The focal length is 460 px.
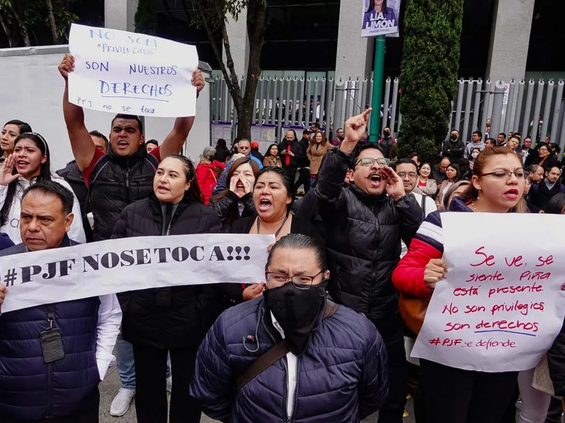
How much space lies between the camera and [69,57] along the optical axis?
3.01 metres

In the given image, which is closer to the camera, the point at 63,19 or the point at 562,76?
the point at 63,19

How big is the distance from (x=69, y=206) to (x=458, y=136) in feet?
36.5

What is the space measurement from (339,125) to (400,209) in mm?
11305

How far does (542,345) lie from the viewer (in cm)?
233

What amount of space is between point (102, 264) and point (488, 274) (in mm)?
1934

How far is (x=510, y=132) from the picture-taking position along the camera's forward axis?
42.0 feet

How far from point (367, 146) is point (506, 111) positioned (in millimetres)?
11563

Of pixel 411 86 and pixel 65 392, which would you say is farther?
pixel 411 86

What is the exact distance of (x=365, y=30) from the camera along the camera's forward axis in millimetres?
10941

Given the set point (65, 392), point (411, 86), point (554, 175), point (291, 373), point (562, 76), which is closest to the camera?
point (291, 373)

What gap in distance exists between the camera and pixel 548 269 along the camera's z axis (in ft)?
7.36

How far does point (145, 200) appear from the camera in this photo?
279 centimetres

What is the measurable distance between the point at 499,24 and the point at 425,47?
17.0 ft

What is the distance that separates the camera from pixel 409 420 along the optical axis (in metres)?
3.52

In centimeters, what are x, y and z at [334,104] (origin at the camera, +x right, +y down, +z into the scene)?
(155, -323, 1387)

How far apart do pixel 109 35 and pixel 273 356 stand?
253 centimetres

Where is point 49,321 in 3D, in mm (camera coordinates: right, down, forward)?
(-1086, 511, 2128)

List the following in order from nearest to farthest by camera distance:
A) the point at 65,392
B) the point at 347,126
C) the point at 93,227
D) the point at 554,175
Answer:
the point at 65,392
the point at 347,126
the point at 93,227
the point at 554,175

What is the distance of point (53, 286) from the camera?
215 cm

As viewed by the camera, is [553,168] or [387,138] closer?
[553,168]

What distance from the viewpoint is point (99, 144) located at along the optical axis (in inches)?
213

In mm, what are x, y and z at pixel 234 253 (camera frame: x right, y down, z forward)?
(-275, 244, 2650)
